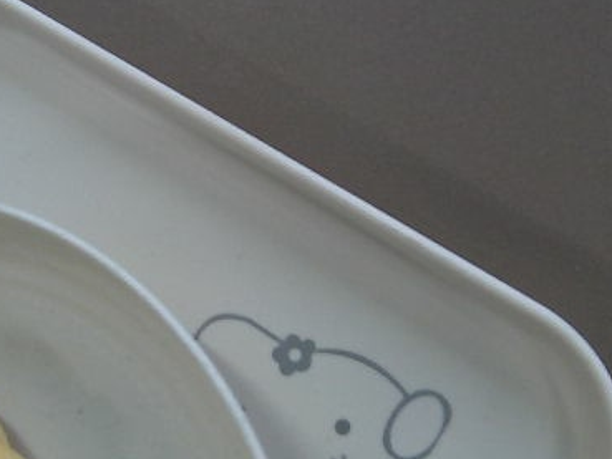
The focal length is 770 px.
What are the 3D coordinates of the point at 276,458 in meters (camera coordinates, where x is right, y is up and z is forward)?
(-0.007, -0.057, 0.190)

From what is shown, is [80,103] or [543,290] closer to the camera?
[543,290]

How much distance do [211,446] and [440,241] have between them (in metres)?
0.073

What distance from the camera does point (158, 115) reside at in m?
0.201

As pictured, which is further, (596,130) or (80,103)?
(80,103)

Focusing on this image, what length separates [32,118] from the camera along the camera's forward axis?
0.687ft

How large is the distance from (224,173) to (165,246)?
25 mm

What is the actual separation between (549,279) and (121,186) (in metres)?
0.109

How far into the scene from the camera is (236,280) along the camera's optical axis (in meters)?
0.196

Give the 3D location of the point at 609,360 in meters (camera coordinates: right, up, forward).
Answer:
(0.068, -0.030, 0.181)

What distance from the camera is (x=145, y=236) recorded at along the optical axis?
0.201 metres

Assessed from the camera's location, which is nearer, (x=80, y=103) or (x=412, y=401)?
(x=412, y=401)

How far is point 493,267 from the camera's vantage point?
0.612 feet

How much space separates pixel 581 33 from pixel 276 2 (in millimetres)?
73

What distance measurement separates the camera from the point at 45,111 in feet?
0.685

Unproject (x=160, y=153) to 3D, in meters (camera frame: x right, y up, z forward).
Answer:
(-0.039, 0.020, 0.202)

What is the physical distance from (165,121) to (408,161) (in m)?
0.064

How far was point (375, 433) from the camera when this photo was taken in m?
0.187

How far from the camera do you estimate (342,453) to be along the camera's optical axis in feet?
0.616

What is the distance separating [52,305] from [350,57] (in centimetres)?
9.7

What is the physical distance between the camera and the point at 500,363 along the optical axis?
0.600 feet
